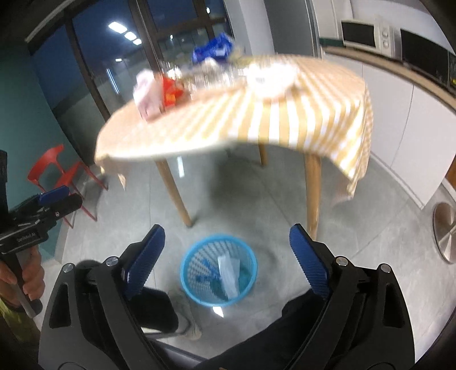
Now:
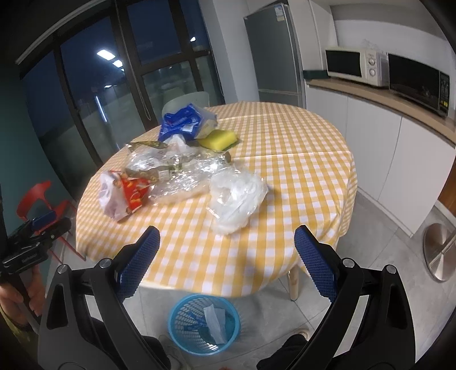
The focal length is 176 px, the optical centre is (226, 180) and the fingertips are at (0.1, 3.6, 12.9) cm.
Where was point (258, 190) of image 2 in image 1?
[293, 73]
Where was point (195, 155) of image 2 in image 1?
[227, 70]
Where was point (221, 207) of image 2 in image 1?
[259, 86]
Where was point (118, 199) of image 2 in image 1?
[154, 95]
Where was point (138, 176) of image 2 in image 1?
[175, 77]
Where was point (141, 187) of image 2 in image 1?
[177, 87]
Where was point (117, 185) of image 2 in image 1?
[156, 79]
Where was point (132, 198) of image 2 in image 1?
[168, 94]
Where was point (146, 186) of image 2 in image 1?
[182, 88]
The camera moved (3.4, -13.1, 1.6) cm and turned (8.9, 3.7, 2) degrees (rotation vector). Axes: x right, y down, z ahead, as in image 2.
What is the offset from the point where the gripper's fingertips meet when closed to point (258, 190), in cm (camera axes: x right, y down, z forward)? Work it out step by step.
Same point in image 1: (293, 73)
Lens distortion: too large to triangulate
Depth by eye ≈ 20.7 cm
Right of the camera = (x − centre x) × depth ÷ focal length = (258 − 226) × 20.7 ÷ 176 = 3.8 cm
Down from the camera = (y − centre y) × depth ÷ focal length = (190 − 180) × 20.7 ÷ 176 = 1.2 cm
Offset = (right, down, depth) − fingertips = (3.8, 1.2, 20.7) − (0.1, 3.6, 12.9) = (3.7, -2.4, 7.8) cm
If I closed now, would that point be between the fingertips? no
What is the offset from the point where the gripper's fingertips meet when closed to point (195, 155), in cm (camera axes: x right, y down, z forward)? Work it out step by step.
Same point in image 1: (227, 70)
Lens distortion: too large to triangulate
Depth by eye ≈ 33.4 cm
Right of the camera ≈ -6.1 cm
Down from the camera ≈ -4.8 cm
Offset = (right, down, depth) − fingertips = (-6.1, -4.8, 33.4) − (0.1, 3.6, 12.9) = (-6.2, -8.4, 20.5) cm
If I closed now, would that point be between the fingertips? no
